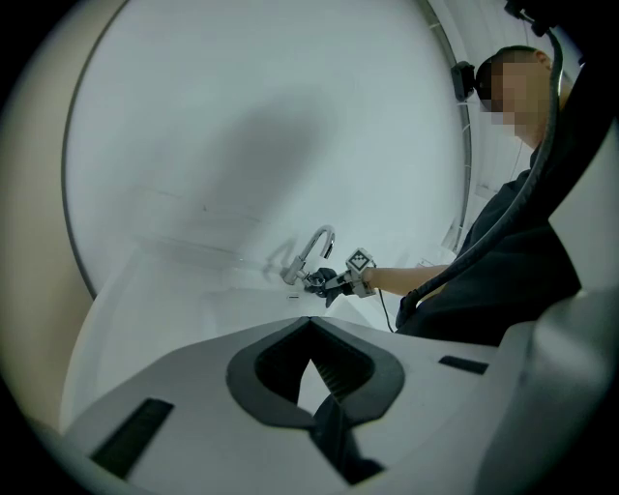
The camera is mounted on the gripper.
Prompt: The spot at (355, 179) — depth (inches)? Roughly is fine. Answer in JSON.
Response: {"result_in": 21}

Prompt: Give the depth of the spot at (339, 269) relative to the camera. Give it in inches. Roughly is fine. Answer in JSON.
Response: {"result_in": 30}

Prompt: I need the actual distance from the spot at (280, 312) to the spot at (355, 179), not the on-screen one. Give it in inches. Roughly is fine. Answer in JSON.
Response: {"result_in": 22}

Prompt: In this photo, does the spot at (188, 330) lie less than 4.1 inches from the point the shot was taken from? Answer in JSON.
Response: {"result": false}

Prompt: Between the spot at (201, 130) and the spot at (260, 133), how far is it (inches)? Roughly is fine. Answer in JSON.
Response: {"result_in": 6}

Prompt: Order the spot at (280, 335) and the spot at (201, 130) by distance to the camera: which is closest? Answer in JSON.
Response: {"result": "spot at (280, 335)"}

Prompt: I want to know how far the spot at (260, 133) is from the camera. Give it in inches. Roughly is fine. Answer in JSON.
Response: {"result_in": 13}

Prompt: How much is the distance from the spot at (280, 335) to the spot at (188, 330) (inches)? Roughly is fine. Answer in JSON.
Response: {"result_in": 12}

